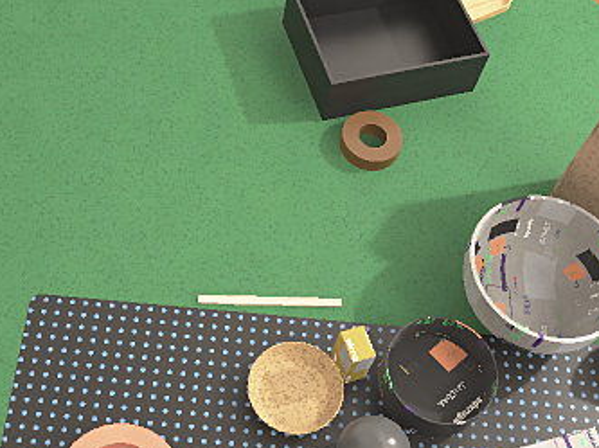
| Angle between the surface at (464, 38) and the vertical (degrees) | 1° |
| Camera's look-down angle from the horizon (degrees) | 59° |
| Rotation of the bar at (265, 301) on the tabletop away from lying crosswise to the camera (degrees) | 2° |
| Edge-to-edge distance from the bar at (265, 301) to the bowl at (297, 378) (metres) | 0.051 m |
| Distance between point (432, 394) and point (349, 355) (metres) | 0.107 m |
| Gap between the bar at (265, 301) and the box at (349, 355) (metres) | 0.045 m |
